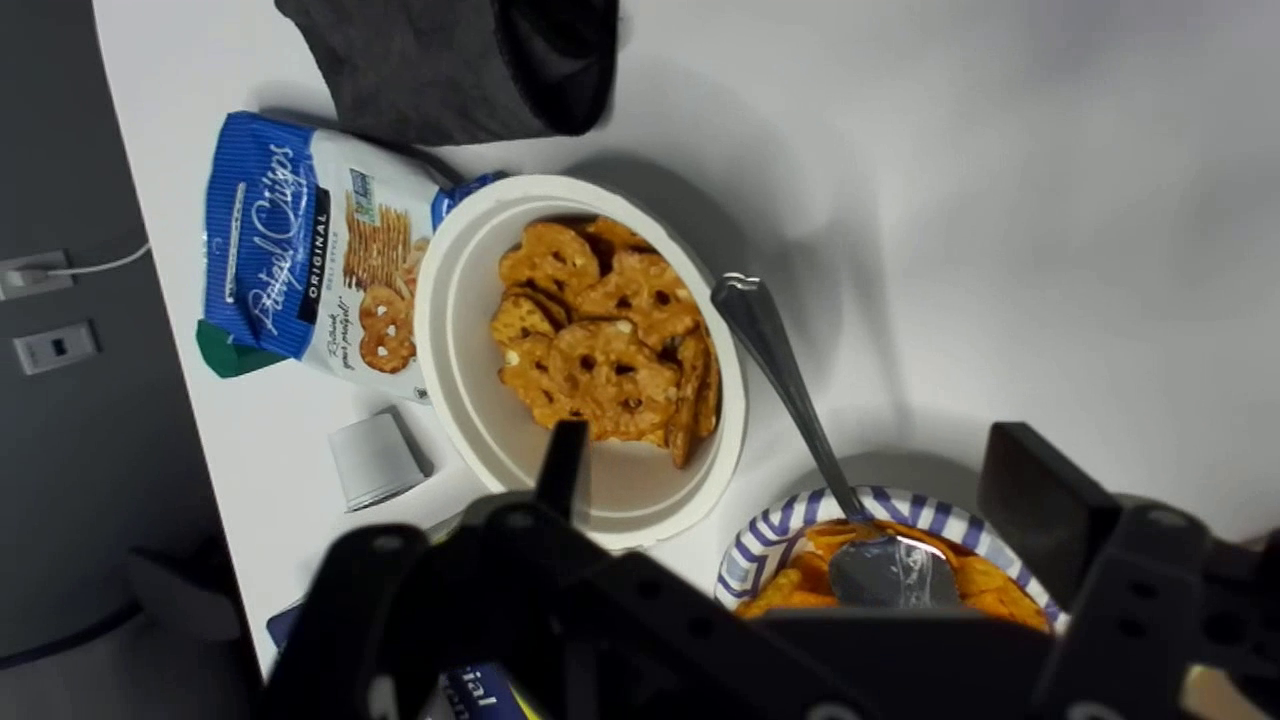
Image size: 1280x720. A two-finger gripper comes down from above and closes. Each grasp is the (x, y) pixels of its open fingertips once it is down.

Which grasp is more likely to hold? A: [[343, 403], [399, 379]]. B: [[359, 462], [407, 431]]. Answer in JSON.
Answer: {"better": "B", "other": "slips"}

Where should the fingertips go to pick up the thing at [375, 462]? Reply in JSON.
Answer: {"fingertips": [[350, 395], [413, 509]]}

